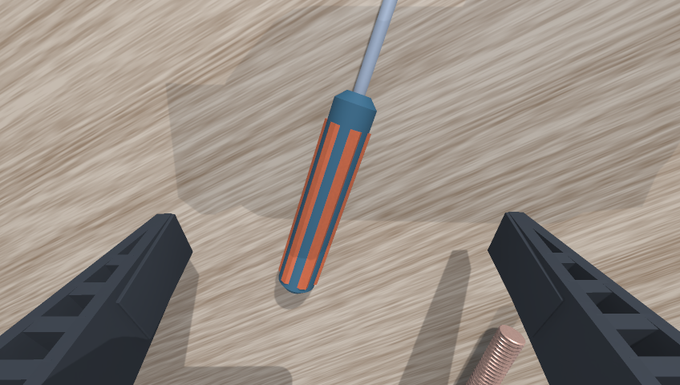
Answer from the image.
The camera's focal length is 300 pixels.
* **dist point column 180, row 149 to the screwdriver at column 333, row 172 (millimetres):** 56
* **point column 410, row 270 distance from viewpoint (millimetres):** 116
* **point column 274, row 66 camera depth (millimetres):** 94
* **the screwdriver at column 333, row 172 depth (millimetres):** 90
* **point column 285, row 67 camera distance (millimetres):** 94
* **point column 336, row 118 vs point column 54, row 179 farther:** point column 54, row 179
